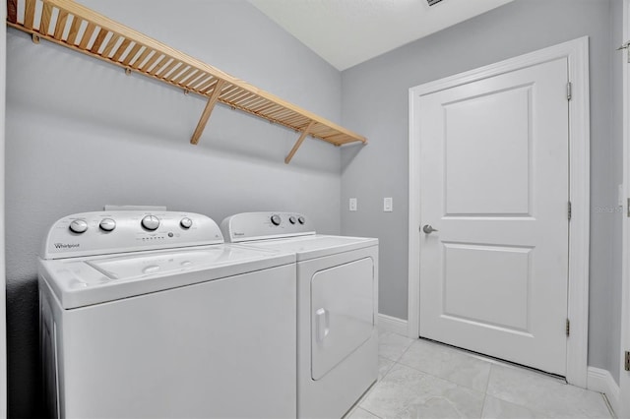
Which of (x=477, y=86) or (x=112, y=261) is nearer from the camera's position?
(x=112, y=261)

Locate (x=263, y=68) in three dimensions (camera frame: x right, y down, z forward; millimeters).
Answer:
(-365, -998, 1911)

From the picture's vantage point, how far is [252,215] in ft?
5.13

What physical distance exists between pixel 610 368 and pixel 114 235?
2.52 m

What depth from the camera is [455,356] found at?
1.91 meters

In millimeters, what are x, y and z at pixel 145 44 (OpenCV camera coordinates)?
(-674, -655, 1074)

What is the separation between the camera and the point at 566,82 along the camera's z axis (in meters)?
1.63

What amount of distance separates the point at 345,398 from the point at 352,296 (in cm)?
50

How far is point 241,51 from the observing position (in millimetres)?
1770

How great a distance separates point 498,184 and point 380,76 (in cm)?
135

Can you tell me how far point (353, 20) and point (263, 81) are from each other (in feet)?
2.63

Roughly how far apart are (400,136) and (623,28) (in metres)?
1.28

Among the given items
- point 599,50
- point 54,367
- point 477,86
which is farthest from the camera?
point 477,86

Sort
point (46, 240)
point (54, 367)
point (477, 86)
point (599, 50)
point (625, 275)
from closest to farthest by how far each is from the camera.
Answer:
point (54, 367)
point (46, 240)
point (625, 275)
point (599, 50)
point (477, 86)

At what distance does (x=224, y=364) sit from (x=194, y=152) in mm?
1145

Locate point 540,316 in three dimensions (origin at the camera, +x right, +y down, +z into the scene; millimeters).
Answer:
(1428, 675, 1710)

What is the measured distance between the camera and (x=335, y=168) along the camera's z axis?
261 cm

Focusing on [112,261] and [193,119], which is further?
[193,119]

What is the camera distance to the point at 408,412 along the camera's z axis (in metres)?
1.37

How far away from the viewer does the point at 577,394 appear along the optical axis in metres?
1.50

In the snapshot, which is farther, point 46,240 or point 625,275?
point 625,275

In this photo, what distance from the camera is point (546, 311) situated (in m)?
1.69

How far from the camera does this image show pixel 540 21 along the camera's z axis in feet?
5.61
